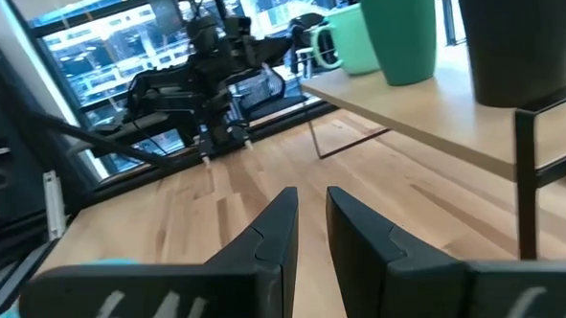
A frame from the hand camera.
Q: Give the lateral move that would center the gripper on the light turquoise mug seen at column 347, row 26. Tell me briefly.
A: Looks like 74 mm to the right.
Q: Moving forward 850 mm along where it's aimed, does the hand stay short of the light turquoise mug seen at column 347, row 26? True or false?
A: False.
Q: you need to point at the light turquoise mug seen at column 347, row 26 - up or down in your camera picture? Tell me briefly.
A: Up, in its own frame.
